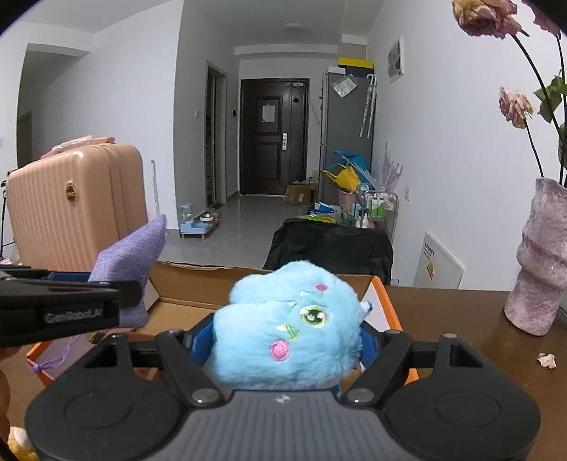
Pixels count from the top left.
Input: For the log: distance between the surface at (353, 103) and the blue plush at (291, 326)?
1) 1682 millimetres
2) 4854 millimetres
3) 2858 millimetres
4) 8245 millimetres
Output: 3)
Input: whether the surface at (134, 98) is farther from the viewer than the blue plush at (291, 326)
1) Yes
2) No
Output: 1)
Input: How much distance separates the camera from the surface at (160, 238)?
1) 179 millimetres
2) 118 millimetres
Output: 1)
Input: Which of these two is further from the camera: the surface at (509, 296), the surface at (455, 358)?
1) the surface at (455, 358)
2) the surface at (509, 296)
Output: 2)
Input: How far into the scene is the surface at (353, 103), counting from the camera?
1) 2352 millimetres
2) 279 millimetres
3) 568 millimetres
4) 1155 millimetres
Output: 1)
